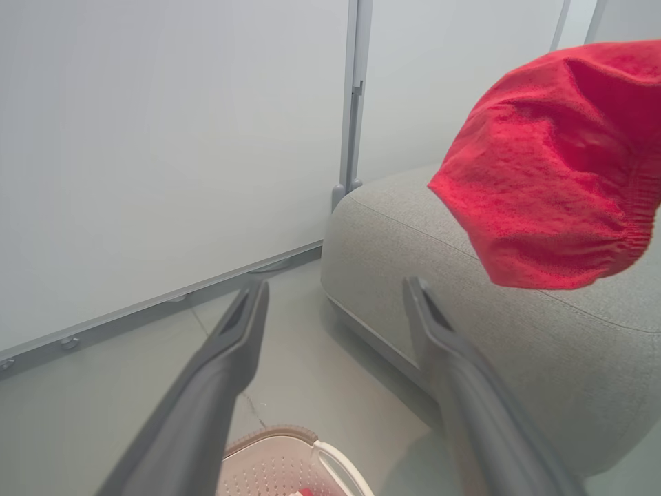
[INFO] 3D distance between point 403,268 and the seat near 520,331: 182 mm.
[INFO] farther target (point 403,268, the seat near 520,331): Point 403,268.
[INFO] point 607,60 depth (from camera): 156 mm.
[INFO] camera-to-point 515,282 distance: 179 mm.
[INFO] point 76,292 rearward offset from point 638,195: 490 mm.
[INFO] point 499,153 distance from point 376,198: 427 mm.
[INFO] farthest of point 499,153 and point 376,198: Point 376,198.
